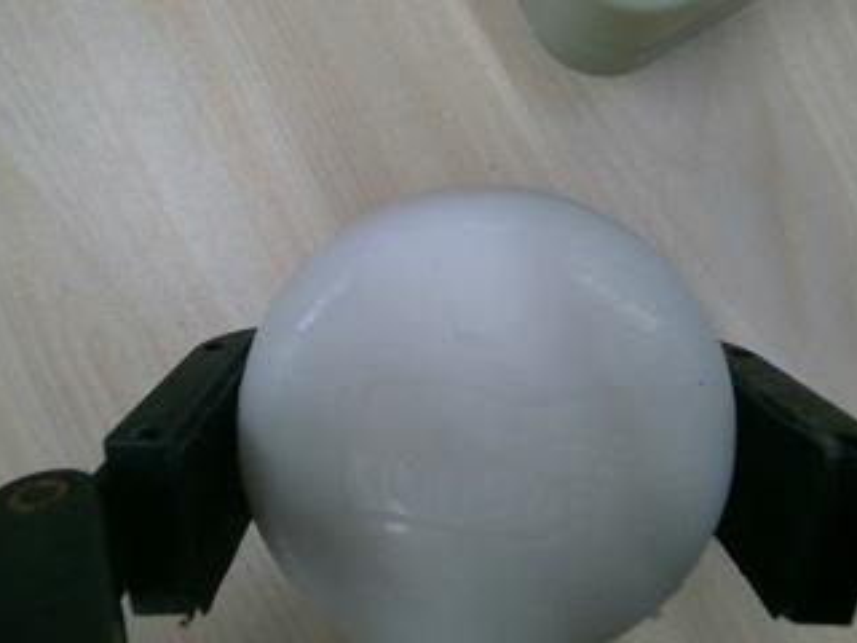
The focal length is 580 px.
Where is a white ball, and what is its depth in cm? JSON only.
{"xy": [486, 395], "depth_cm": 6.7}
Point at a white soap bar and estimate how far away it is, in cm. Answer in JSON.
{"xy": [603, 36], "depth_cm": 12.8}
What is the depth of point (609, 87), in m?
0.15
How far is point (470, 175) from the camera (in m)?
0.15
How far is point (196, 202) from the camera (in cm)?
15.7
